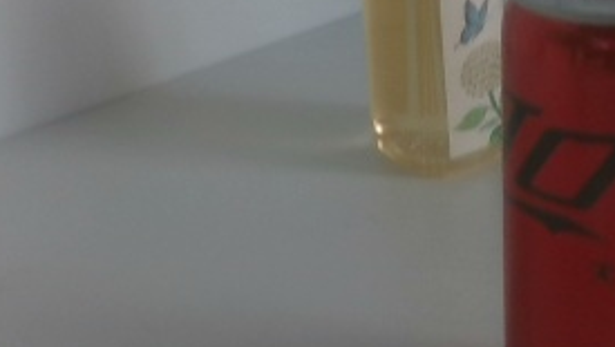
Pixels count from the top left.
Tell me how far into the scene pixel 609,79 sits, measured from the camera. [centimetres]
It's roughly 24.7 centimetres from the lens.
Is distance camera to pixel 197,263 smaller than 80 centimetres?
Yes.
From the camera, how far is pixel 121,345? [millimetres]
Roughly 398 millimetres.
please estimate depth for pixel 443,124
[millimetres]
It's 477 millimetres away.
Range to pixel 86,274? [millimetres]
The camera is 446 millimetres from pixel 86,274.
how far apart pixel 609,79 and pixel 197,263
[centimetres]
I get 24.2 centimetres.
